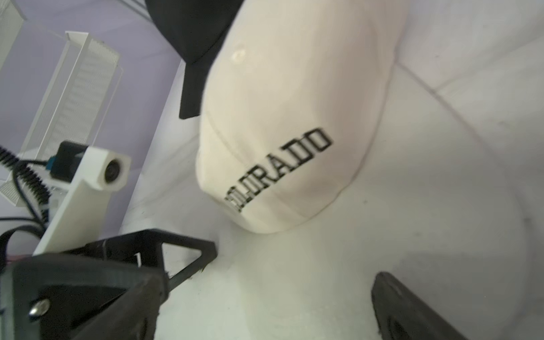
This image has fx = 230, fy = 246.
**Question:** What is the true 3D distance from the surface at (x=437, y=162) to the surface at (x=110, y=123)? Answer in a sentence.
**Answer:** Going straight from the surface at (x=437, y=162) to the surface at (x=110, y=123) covers 0.703 m.

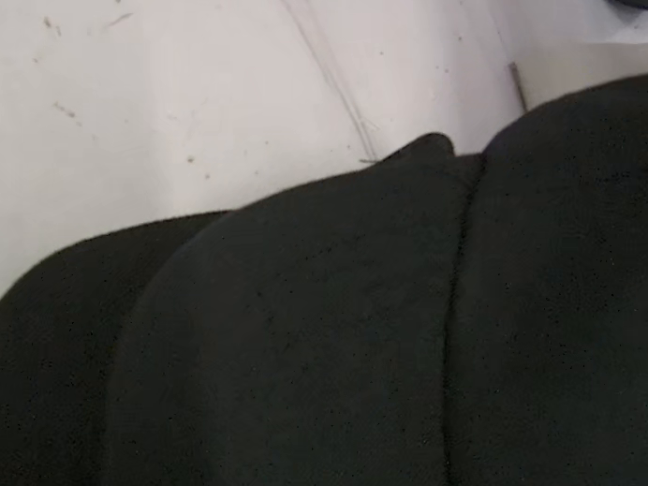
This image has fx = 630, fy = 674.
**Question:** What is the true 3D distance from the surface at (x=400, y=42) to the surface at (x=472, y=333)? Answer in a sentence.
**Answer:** Going straight from the surface at (x=400, y=42) to the surface at (x=472, y=333) covers 0.148 m.

